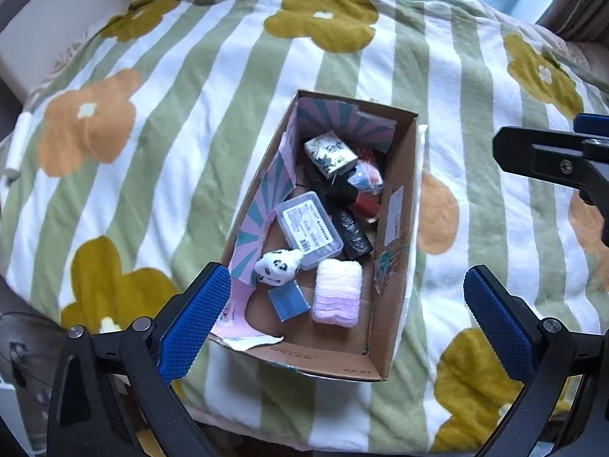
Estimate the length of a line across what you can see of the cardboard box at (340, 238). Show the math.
Actual size: about 18.8 cm
Endpoints: (238, 214), (414, 256)
Size in the image = sqrt((414 - 238)^2 + (256 - 214)^2) = 181 px
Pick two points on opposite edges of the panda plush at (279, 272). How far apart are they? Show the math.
Actual size: about 4.0 cm
Endpoints: (275, 250), (282, 285)
Size in the image = sqrt((282 - 275)^2 + (285 - 250)^2) = 36 px
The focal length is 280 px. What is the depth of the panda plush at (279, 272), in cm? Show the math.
Depth = focal length * actual size / size in the image = 280 * 4.0 / 36 = 31.1 cm
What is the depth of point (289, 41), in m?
0.539
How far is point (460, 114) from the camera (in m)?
0.498
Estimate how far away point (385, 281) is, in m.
0.303
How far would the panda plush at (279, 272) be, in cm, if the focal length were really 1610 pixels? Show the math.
Depth = focal length * actual size / size in the image = 1610 * 4.0 / 36 = 178.9 cm
